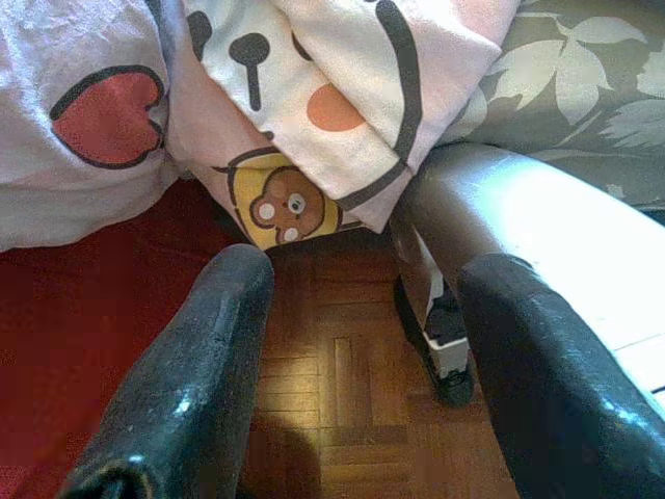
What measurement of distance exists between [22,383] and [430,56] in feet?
1.096

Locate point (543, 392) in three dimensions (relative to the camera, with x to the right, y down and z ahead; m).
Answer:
(0.033, 0.022, 0.064)

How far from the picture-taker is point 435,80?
20.9cm

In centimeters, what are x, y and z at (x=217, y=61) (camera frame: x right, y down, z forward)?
(-5.6, -9.2, 20.7)

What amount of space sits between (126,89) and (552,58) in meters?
0.231

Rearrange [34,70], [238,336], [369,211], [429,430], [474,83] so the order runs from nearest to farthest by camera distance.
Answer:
[238,336] < [34,70] < [474,83] < [369,211] < [429,430]

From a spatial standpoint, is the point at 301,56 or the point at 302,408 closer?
the point at 301,56

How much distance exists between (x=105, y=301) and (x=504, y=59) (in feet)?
1.151

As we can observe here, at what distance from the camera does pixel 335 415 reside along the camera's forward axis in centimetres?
60.5

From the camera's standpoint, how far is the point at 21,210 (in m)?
0.219

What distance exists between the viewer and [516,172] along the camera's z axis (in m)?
0.221

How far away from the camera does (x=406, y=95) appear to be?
21.0 centimetres

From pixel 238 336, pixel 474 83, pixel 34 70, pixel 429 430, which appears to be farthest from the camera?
pixel 429 430

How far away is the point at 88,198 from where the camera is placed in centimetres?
24.1

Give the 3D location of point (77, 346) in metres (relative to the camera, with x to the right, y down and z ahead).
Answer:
(-0.201, 0.079, 0.334)

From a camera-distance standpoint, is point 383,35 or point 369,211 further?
point 369,211

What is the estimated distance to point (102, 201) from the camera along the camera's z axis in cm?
25.0

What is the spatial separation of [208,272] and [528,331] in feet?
0.199

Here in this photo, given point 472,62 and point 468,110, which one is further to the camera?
point 468,110

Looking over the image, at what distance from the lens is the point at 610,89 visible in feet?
0.796

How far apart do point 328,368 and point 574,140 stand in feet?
1.489

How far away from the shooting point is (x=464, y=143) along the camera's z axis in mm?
266

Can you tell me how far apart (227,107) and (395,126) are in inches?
3.50
